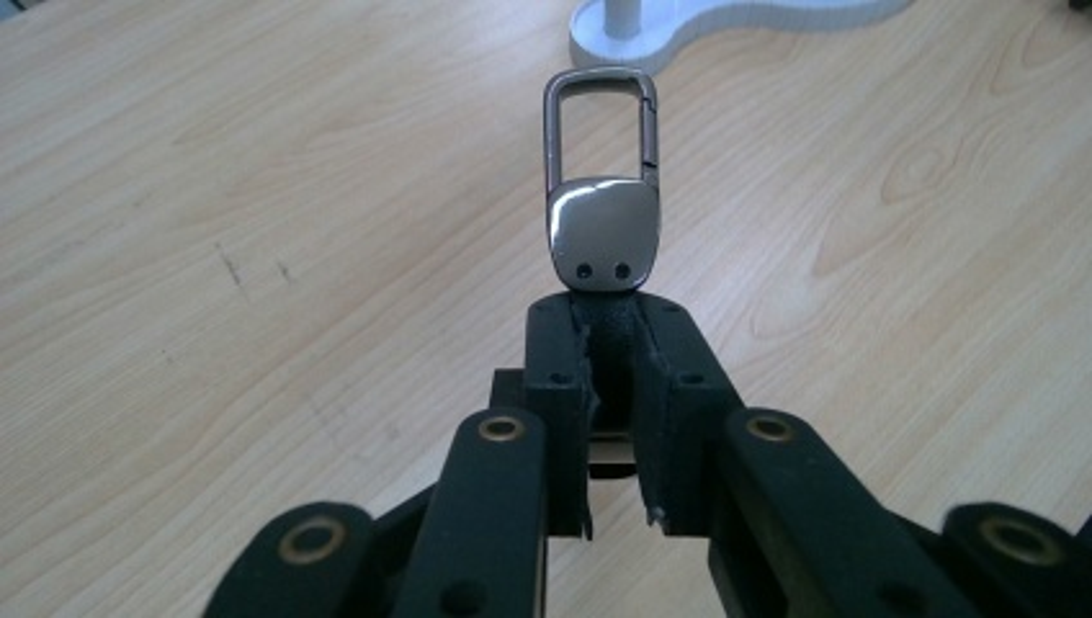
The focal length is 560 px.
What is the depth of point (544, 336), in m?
0.097
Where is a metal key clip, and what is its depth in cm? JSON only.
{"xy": [601, 207], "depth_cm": 11.4}
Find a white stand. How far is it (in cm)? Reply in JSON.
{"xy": [632, 32], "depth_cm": 30.0}
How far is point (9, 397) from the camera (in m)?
0.250
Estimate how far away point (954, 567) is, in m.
0.057
